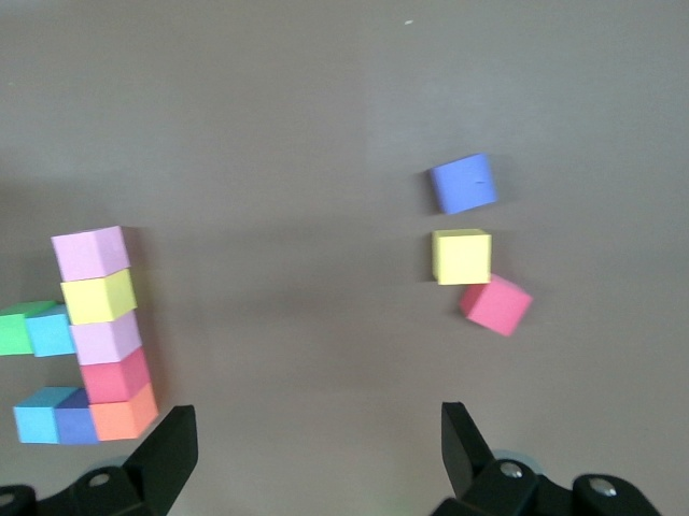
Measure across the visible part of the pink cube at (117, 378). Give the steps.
Physical size ≈ 5.7 cm
Edges: (112, 363), (124, 400)
Size in the image = sqrt((124 - 112)^2 + (400 - 363)^2) = 39 px
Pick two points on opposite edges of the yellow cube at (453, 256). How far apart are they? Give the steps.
Physical size ≈ 7.0 cm
Edges: (433, 256), (490, 256)
Size in the image = 490 - 433 = 57 px
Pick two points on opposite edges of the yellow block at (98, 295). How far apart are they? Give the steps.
Physical size ≈ 6.1 cm
Edges: (95, 278), (104, 321)
Size in the image = sqrt((104 - 95)^2 + (321 - 278)^2) = 44 px
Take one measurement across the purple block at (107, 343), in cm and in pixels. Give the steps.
Physical size ≈ 5.9 cm
Edges: (102, 322), (112, 362)
Size in the image = sqrt((112 - 102)^2 + (362 - 322)^2) = 41 px
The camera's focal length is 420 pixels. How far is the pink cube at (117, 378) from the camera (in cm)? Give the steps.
Distance = focal length * physical size / size in the image = 420 * 5.7 / 39 = 61.4 cm
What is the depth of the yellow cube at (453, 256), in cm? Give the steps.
Distance = focal length * physical size / size in the image = 420 * 7.0 / 57 = 51.6 cm
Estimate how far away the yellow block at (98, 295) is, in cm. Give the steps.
Distance = focal length * physical size / size in the image = 420 * 6.1 / 44 = 58.2 cm
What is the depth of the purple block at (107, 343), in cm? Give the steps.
Distance = focal length * physical size / size in the image = 420 * 5.9 / 41 = 60.4 cm
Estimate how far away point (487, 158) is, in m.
0.545
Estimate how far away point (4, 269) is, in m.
0.634
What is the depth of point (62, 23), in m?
0.548
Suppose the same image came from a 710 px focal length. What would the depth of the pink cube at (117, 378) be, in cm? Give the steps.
Distance = focal length * physical size / size in the image = 710 * 5.7 / 39 = 103.8 cm
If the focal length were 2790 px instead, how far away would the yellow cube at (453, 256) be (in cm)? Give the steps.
Distance = focal length * physical size / size in the image = 2790 * 7.0 / 57 = 342.6 cm
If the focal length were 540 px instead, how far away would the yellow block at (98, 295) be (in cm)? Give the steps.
Distance = focal length * physical size / size in the image = 540 * 6.1 / 44 = 74.9 cm
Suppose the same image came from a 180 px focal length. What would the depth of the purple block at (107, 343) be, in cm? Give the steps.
Distance = focal length * physical size / size in the image = 180 * 5.9 / 41 = 25.9 cm
